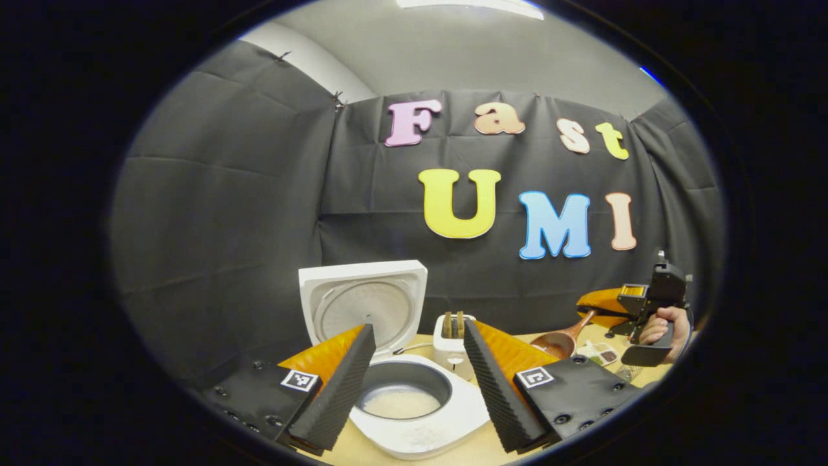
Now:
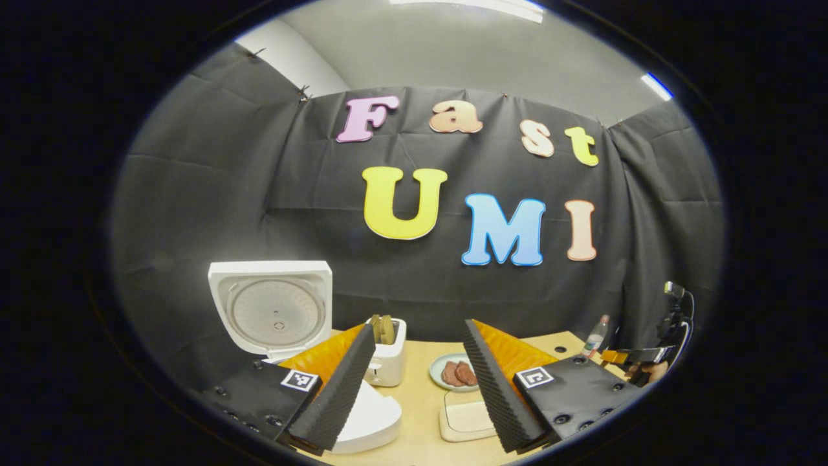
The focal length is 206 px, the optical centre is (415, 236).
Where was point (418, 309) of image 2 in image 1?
[481, 305]
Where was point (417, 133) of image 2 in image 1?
[465, 135]
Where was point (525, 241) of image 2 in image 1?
[575, 234]
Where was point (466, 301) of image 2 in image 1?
[524, 295]
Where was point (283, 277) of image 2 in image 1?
[382, 278]
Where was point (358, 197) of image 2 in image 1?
[417, 199]
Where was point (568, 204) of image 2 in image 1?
[608, 197]
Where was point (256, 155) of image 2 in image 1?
[303, 162]
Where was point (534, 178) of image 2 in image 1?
[577, 174]
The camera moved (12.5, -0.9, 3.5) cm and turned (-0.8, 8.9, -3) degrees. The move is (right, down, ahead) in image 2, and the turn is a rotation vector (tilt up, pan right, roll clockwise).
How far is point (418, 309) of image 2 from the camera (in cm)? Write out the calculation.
In image 1: (481, 305)
Lens distortion: too large to triangulate
Depth by eye ≈ 83.2 cm
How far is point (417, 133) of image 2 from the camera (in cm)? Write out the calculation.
In image 1: (465, 135)
Lens distortion: too large to triangulate
Depth by eye ≈ 84.7 cm
